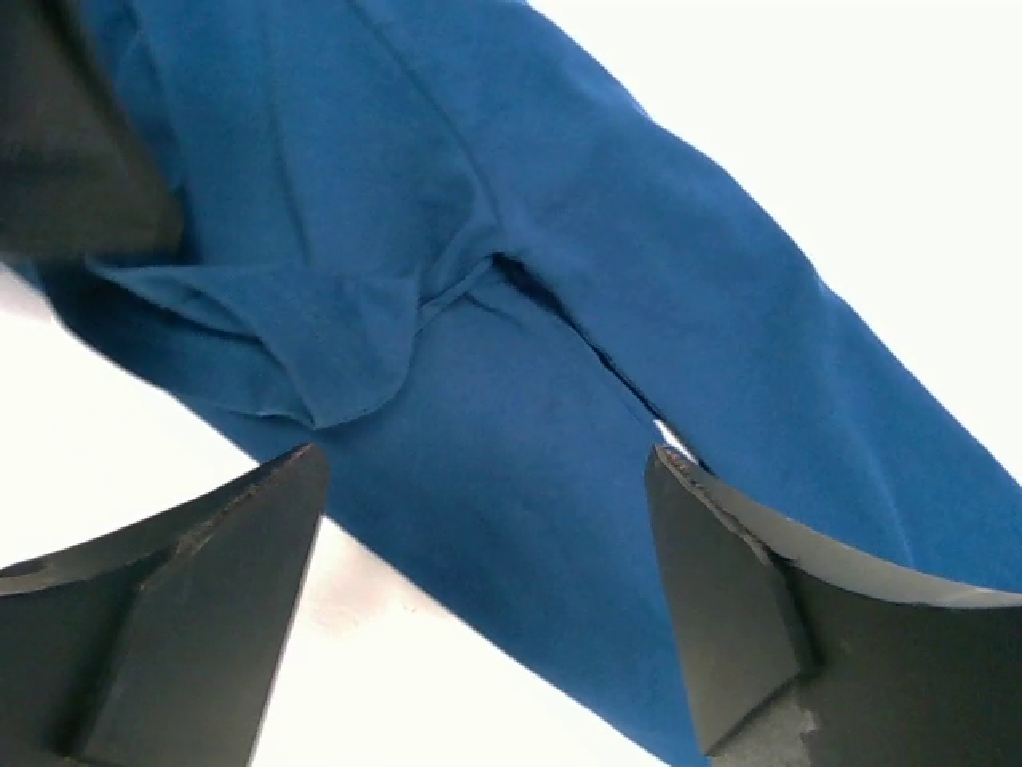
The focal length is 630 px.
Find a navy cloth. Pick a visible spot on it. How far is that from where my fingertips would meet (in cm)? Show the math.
Where the fingertips would meet: pixel (484, 462), depth ≈ 14.9 cm
Navy cloth: pixel (452, 272), depth ≈ 23.1 cm
Ahead = object depth − fingertip depth = 23.1 − 14.9 = 8.2 cm
Right of the fingertips ≈ -1.5 cm
Down from the fingertips ≈ -6.1 cm
Straight-line distance = √(ahead² + right² + down²) = √(8.2² + (-1.5)² + (-6.1)²) = 10.3 cm
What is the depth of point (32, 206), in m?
0.146
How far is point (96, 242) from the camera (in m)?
0.165
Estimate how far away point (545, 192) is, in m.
0.226
